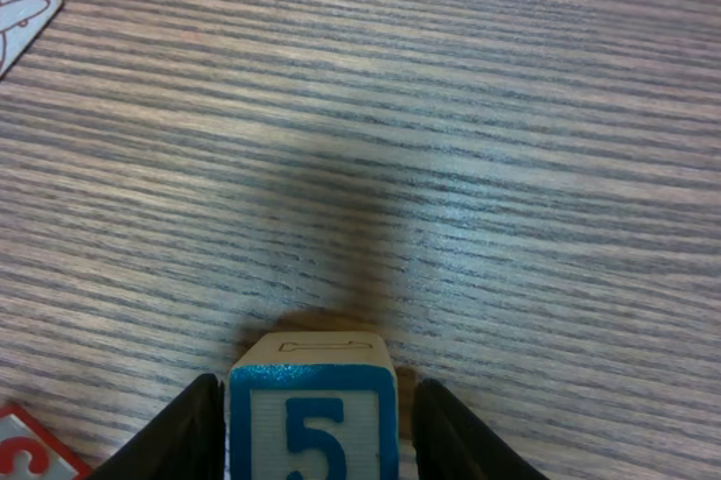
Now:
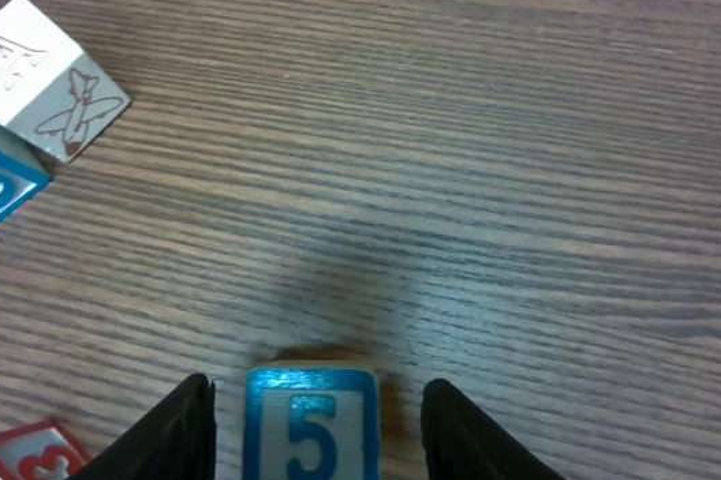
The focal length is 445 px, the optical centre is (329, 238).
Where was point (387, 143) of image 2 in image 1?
[401, 56]
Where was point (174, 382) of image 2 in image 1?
[149, 360]
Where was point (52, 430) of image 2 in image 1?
[12, 417]
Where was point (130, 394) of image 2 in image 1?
[98, 373]
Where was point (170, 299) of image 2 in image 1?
[136, 261]
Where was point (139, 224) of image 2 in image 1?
[90, 168]
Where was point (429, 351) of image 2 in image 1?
[450, 318]
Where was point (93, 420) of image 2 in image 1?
[59, 403]
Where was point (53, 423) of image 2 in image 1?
[14, 409]
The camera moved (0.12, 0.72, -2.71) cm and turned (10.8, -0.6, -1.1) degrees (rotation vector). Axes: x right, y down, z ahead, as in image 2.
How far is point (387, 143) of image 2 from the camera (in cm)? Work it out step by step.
Match in image 1: (401, 56)
Lens distortion: small
With the camera's turn undone = (401, 56) rotated by (-10.8, 0.6, 1.1) degrees = (404, 149)
Parallax in x = 404 − 387 = 17 px
Pixels from centre = 404 − 329 = 75 px
Depth = (focal length × move right − pixels from centre × move ahead) / parallax = (445 × 0.12 − 75 × (-2.71)) / 17 = (53.4 − (-203.25)) / 17 = 256.65 / 17 = 15.1 cm
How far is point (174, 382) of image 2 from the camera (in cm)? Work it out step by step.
Match in image 1: (149, 360)
Lens distortion: small
With the camera's turn undone = (149, 360) rotated by (-10.8, 0.6, 1.1) degrees = (138, 452)
Parallax in y = 452 − 382 = 70 px
Pixels from centre = 452 − 238 = 214 px
Depth = (focal length × move down − pixels from centre × move ahead) / parallax = (445 × 0.72 − 214 × (-2.71)) / 70 = (320.4 − (-579.94)) / 70 = 900.34 / 70 = 12.9 cm
